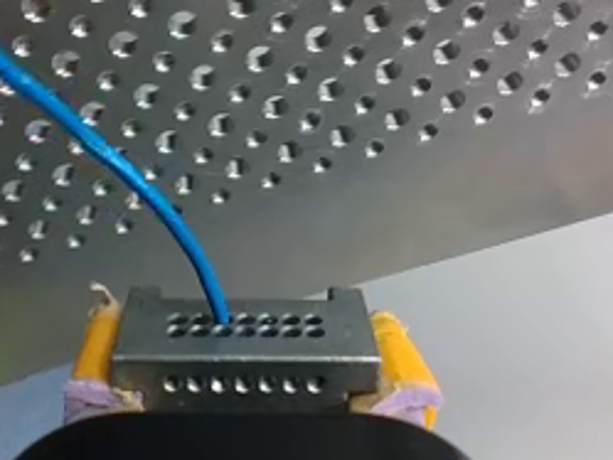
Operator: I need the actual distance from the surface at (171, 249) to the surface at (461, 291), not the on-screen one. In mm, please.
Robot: It's about 212 mm.
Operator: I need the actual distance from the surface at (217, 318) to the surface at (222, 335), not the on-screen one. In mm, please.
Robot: It's about 3 mm.
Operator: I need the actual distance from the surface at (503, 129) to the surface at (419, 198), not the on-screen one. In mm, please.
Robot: It's about 40 mm.
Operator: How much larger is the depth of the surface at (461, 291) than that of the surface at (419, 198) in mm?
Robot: About 150 mm further away.
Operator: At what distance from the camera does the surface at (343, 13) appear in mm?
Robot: Approximately 241 mm.
